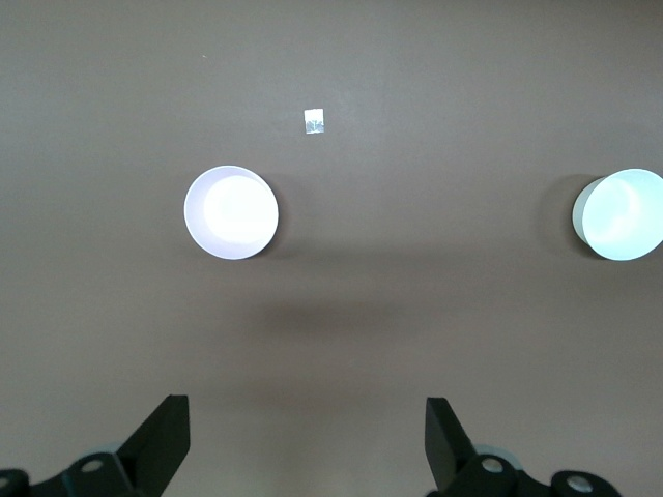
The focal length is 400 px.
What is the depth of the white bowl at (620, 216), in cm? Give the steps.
Real size ≈ 11.7 cm
Edges: (616, 172), (616, 260)
Size in pixels = 260 - 172 = 88 px
Distance from the camera = focal length × real size / size in pixels = 400 × 11.7 / 88 = 53.2 cm
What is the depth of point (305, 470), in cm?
64.0
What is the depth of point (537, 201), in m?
0.554
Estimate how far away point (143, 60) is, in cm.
51.6
